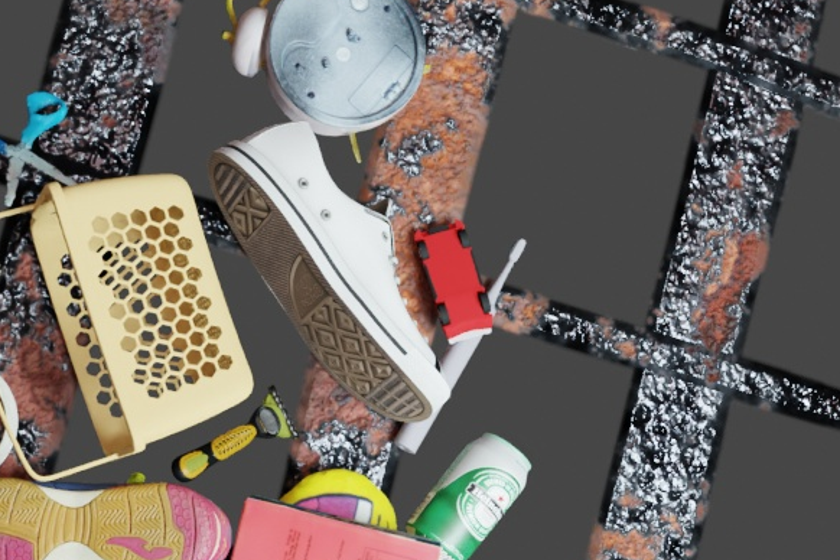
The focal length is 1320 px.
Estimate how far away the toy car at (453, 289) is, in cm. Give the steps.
Edges: (436, 225), (471, 335)
True size across the line of sight ≈ 8.7 cm
Size in the image = √((471 − 436)² + (335 − 225)²) = 115 px
Depth = focal length × true size ÷ size in the image = 1320 × 8.7 ÷ 115 = 99.9 cm
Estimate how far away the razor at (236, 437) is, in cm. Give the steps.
Edges: (171, 467), (288, 414)
True size across the line of sight ≈ 9.1 cm
Size in the image = √((288 − 171)² + (467 − 414)²) = 128 px
Depth = focal length × true size ÷ size in the image = 1320 × 9.1 ÷ 128 = 93.8 cm
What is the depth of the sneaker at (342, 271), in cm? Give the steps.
Edges: (247, 136), (435, 413)
True size across the line of sight ≈ 24.6 cm
Size in the image = √((435 − 247)² + (413 − 136)²) = 335 px
Depth = focal length × true size ÷ size in the image = 1320 × 24.6 ÷ 335 = 96.9 cm
